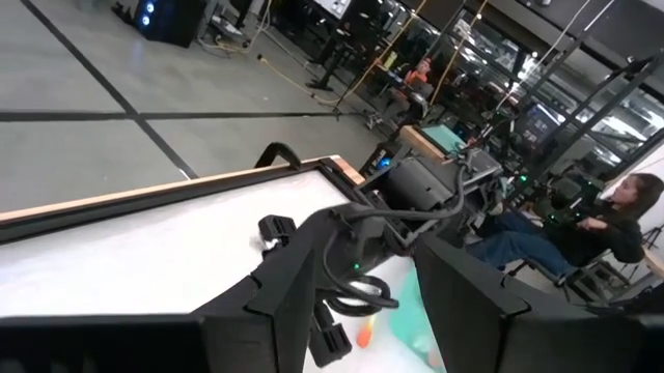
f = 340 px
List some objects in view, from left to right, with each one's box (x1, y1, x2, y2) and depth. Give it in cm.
1. black computer tower: [134, 0, 206, 48], 309.4 cm
2. teal plastic bag: [390, 268, 446, 373], 60.8 cm
3. teal cutting mat: [421, 124, 466, 153], 251.7 cm
4. computer monitor: [515, 104, 559, 150], 313.3 cm

